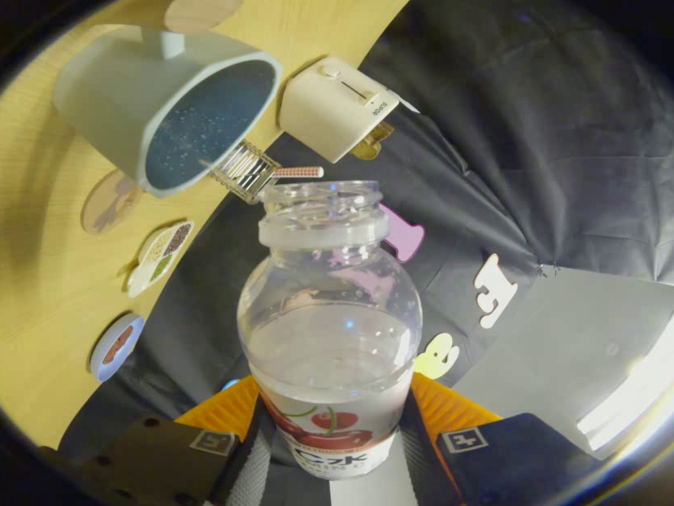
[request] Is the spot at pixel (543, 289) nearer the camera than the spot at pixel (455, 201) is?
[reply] No
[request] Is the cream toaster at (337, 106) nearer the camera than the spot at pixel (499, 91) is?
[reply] Yes
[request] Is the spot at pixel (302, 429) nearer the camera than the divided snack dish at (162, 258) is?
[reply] Yes
